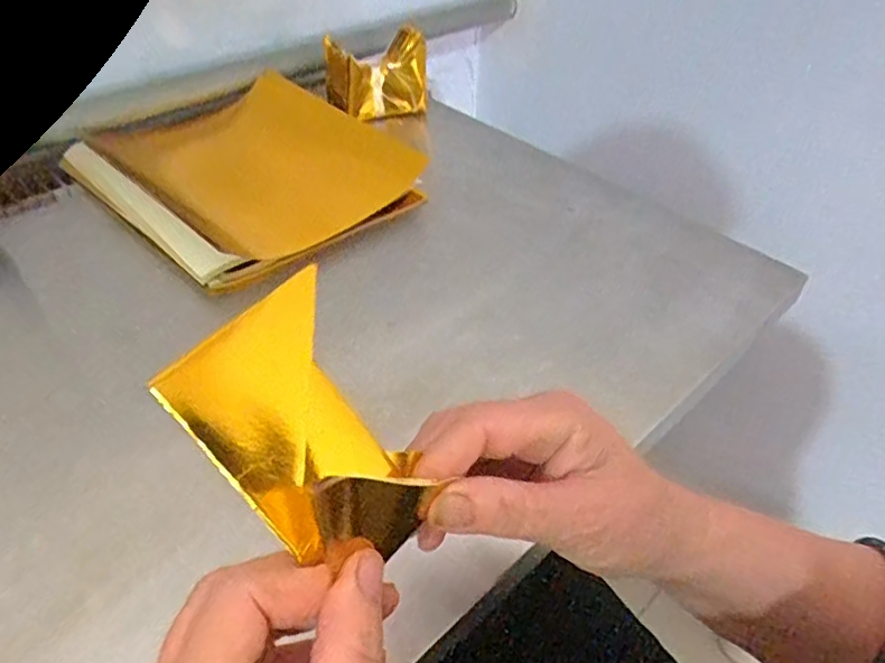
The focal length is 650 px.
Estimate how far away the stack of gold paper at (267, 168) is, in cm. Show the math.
Edges: (62, 168), (427, 161)
True size ≈ 32.5 cm
Apparent size = √((427 - 62)² + (168 - 161)²) = 365 px
Depth = focal length · true size / apparent size = 650 · 32.5 / 365 = 57.9 cm
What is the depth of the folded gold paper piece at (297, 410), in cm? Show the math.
Edges: (228, 321), (396, 553)
True size ≈ 10.2 cm
Apparent size = √((396 - 228)² + (553 - 321)²) = 286 px
Depth = focal length · true size / apparent size = 650 · 10.2 / 286 = 23.2 cm
